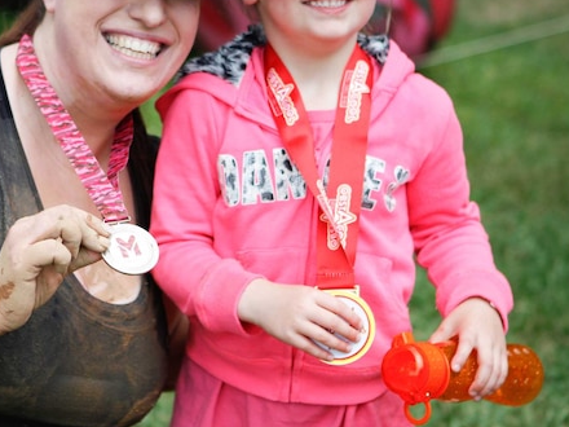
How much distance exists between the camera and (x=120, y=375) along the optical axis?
208 centimetres

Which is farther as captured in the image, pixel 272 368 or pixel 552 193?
pixel 552 193

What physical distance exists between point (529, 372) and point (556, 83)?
4.44 metres

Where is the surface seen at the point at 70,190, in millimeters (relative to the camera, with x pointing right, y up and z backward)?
(-358, 38, -2033)

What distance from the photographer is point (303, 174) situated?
2.01m

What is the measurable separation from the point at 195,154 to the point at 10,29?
0.42m

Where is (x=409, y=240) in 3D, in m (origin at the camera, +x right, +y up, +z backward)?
(0.22, -0.05, -2.20)

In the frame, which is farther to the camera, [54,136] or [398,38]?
[398,38]

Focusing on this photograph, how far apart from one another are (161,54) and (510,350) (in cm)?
85

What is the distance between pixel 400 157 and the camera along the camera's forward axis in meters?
2.10

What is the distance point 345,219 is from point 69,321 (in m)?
0.48

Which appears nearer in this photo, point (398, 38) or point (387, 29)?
point (387, 29)

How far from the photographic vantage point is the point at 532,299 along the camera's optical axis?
13.5 feet

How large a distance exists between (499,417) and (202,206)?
169 cm

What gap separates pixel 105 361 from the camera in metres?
2.05

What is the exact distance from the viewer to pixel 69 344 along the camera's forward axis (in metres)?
1.99

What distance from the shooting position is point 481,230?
227cm

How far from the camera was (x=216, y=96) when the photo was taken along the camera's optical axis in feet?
6.88

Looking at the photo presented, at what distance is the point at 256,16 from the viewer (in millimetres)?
2395

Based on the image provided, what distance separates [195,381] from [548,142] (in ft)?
12.1

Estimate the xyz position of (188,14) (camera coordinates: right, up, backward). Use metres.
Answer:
(-0.16, 0.33, -2.02)
